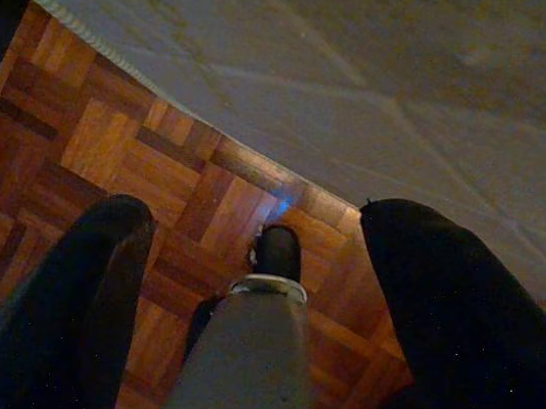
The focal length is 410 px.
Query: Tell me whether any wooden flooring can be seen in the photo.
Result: Yes, wooden flooring can be seen.
Query: Taking depth into account, what's the distance between the spot at (238, 0) and the spot at (273, 337) in cm?
Result: The spot at (238, 0) and the spot at (273, 337) are 17.7 centimetres apart.
Query: What's the distance to the spot seen at (390, 67) from the camera position in cm?
Result: As far as I can tell, the spot seen at (390, 67) is 9.8 centimetres from the camera.
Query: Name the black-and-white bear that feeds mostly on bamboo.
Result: Giant panda
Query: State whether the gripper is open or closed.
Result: The gripper looks open, with its two dark fingers spread apart.
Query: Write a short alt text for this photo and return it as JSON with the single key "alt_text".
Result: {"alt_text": "Dim downward view of two dark gripper fingers and a grey and black cylindrical object over a patterned wooden floor, beside a large greyish surface."}
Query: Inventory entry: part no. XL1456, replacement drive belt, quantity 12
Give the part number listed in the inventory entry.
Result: XL1456
